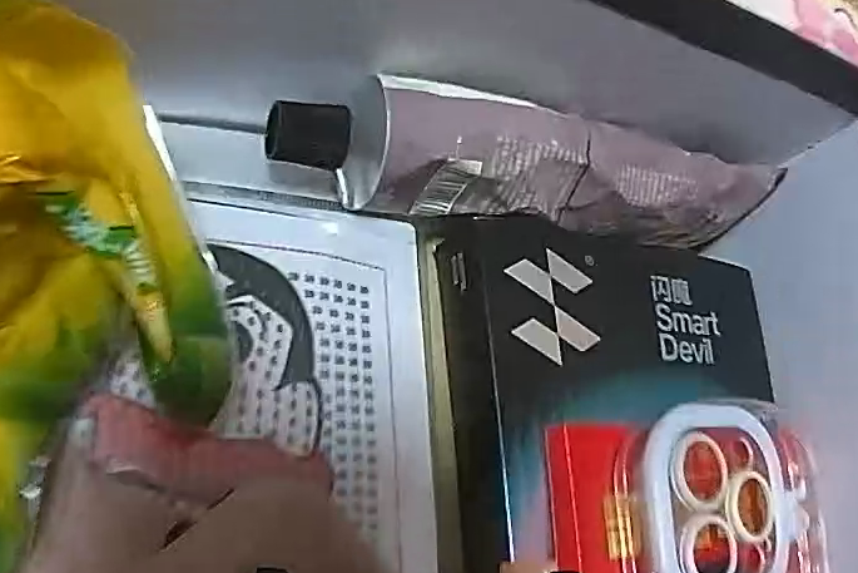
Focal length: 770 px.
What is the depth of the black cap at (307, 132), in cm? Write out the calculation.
Actual size ≈ 1.8 cm
Edges: (265, 126), (350, 139)
Size in the image = sqrt((350 - 265)^2 + (139 - 126)^2) = 86 px
Distance from the camera = focal length * actual size / size in the image = 770 * 1.8 / 86 = 16.1 cm
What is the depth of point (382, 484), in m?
0.16
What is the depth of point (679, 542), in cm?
17.7
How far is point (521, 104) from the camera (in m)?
0.15
